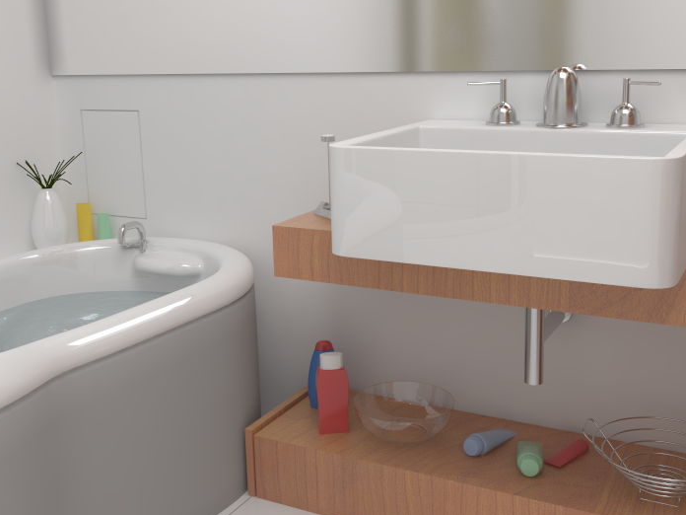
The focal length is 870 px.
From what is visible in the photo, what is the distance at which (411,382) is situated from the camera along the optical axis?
7.45 ft

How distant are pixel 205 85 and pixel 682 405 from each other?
4.89 ft

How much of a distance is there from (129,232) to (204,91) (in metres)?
0.54

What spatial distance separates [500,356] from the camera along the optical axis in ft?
7.29

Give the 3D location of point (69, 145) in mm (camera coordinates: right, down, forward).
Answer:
(-874, -357, 2759)

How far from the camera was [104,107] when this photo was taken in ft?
8.71

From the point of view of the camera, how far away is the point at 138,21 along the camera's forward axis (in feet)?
8.23

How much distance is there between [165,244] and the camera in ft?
8.27

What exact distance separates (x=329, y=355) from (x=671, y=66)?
1.02 meters

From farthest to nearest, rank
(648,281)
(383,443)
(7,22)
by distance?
(7,22)
(383,443)
(648,281)

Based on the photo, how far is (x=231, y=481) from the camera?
2191 millimetres

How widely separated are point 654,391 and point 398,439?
1.98 feet

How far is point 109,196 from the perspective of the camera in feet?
8.95

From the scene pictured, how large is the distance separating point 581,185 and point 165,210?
149 centimetres

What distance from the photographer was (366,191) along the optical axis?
5.49 ft

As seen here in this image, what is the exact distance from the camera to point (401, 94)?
2182 mm

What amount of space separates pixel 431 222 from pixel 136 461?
0.83 meters

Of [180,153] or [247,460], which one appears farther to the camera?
[180,153]

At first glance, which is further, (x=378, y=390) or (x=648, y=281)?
(x=378, y=390)

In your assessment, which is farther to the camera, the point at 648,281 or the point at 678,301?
the point at 678,301

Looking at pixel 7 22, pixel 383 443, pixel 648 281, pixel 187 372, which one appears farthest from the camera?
pixel 7 22

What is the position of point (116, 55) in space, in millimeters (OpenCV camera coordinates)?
(-677, -603, 2574)

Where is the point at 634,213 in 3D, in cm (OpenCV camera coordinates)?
(48, -7, 145)
